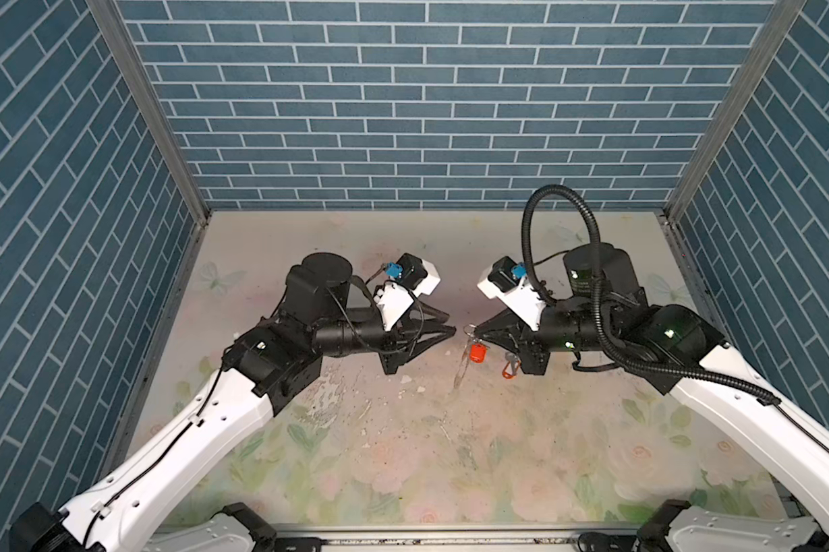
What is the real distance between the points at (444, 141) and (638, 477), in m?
0.758
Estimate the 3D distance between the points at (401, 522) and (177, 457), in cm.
47.4
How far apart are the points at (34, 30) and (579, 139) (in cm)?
99.9
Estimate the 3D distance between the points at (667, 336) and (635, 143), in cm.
74.4
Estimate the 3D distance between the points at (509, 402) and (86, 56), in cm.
96.1
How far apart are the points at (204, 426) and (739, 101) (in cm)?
112.9
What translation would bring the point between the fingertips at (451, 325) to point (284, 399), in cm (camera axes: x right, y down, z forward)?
-18.7, 5.9, -13.6
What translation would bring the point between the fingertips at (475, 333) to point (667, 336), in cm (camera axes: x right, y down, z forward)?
17.0, -2.7, -19.7
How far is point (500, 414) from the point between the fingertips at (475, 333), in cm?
29.2
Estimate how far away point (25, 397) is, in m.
0.709
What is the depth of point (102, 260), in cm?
87.6
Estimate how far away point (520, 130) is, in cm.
109.2
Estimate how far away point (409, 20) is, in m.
0.903
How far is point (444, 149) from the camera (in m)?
1.134
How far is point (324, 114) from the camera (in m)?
1.061
